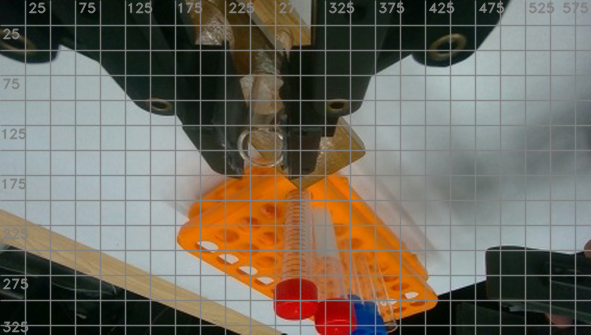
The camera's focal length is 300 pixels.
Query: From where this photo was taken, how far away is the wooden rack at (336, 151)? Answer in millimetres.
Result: Roughly 124 mm.
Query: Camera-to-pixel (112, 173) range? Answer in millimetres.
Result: 244 mm from the camera.
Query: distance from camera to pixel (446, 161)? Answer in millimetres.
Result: It's 242 mm away.
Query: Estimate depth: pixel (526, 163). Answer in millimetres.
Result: Maybe 245 mm.
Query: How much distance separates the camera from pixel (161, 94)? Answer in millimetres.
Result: Close to 67 mm.
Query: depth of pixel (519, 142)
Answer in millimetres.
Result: It's about 230 mm away.
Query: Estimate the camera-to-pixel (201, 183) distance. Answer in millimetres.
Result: Estimated at 253 mm.
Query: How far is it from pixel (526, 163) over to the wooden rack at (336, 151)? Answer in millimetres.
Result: Around 210 mm.
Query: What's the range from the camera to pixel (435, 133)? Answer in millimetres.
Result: About 224 mm.
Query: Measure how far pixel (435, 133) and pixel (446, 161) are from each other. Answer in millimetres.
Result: Just about 32 mm.
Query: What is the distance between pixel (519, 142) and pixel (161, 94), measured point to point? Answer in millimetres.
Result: Somewhere around 259 mm.
